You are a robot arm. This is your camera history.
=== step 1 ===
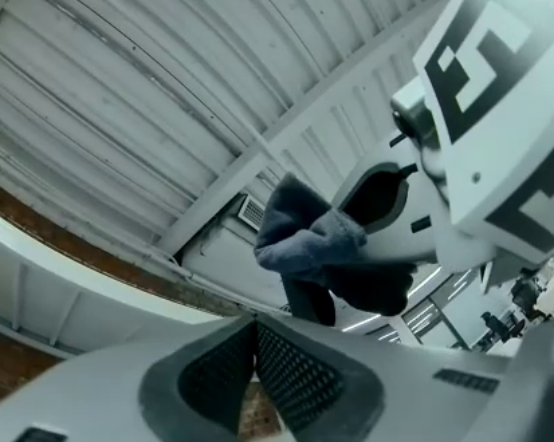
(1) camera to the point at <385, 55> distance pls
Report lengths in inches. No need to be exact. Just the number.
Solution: 43
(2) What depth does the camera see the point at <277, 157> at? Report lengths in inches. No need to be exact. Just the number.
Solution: 48
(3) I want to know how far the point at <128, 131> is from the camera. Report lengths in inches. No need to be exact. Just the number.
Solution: 39
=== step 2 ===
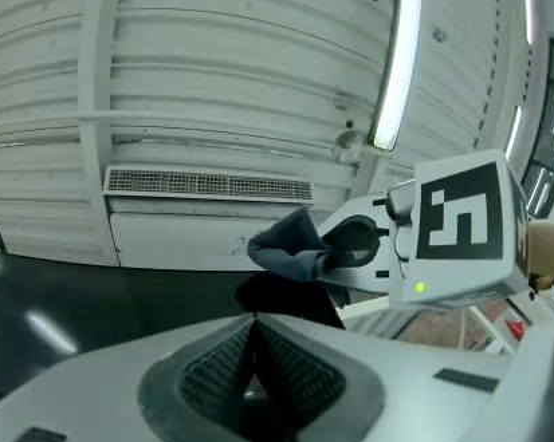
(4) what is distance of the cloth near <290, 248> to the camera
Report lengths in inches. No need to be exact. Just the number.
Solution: 8
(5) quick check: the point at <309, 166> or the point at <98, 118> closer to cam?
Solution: point at <98, 118>
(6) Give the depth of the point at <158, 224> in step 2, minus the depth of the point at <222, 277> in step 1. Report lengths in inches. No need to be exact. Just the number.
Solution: -21
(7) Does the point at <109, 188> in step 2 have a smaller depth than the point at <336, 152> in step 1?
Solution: yes
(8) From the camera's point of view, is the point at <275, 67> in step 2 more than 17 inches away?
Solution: yes
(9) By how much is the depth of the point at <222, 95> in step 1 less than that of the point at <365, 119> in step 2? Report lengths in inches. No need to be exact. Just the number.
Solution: 12
